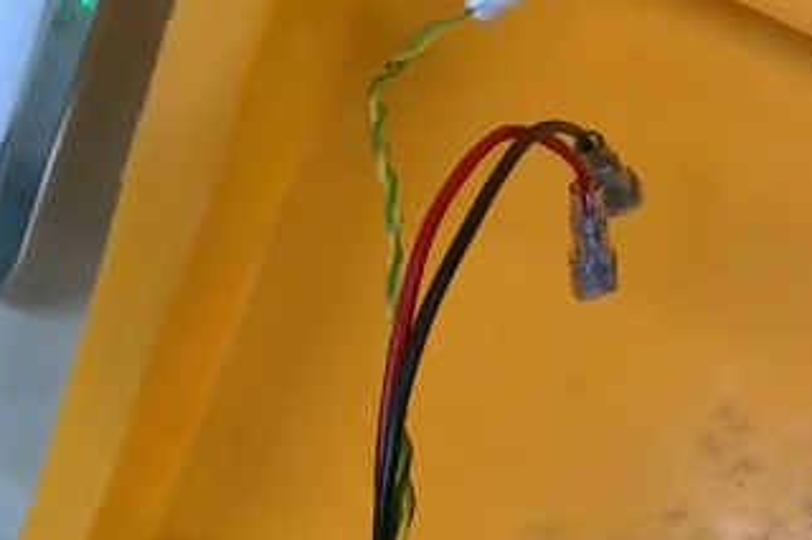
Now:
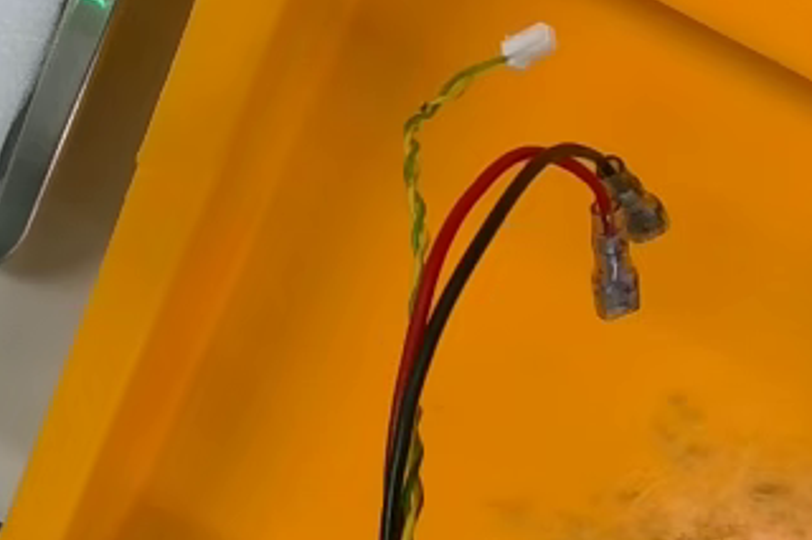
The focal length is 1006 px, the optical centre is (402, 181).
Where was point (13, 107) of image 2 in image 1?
[1, 129]
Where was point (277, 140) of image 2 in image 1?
[281, 151]
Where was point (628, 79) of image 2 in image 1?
[656, 68]
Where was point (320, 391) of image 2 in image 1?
[341, 415]
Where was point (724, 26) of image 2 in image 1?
[764, 4]
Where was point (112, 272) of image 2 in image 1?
[103, 305]
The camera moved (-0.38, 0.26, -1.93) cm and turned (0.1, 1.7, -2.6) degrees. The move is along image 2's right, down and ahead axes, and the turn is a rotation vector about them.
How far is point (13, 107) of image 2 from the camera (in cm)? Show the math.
In image 1: (1, 129)
Lens distortion: small
With the camera's turn undone = (1, 129) rotated by (-0.1, -1.7, 2.6) degrees = (-31, 111)
Shift in x = -31 - 13 = -44 px
Pixels from centre = -31 - 402 = -433 px
Depth = (focal length * move right - pixels from centre * move ahead) / shift = (1006 * (-0.38) - (-433) * (-1.93)) / (-44) = (-382.28 - 835.69) / (-44) = -1217.97 / (-44) = 27.7 cm
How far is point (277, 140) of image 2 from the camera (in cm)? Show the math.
In image 1: (281, 151)
Lens distortion: small
With the camera's turn undone = (281, 151) rotated by (-0.1, -1.7, 2.6) degrees = (252, 146)
Shift in x = 252 - 277 = -25 px
Pixels from centre = 252 - 402 = -150 px
Depth = (focal length * move right - pixels from centre * move ahead) / shift = (1006 * (-0.38) - (-150) * (-1.93)) / (-25) = (-382.28 - 289.5) / (-25) = -671.78 / (-25) = 26.9 cm
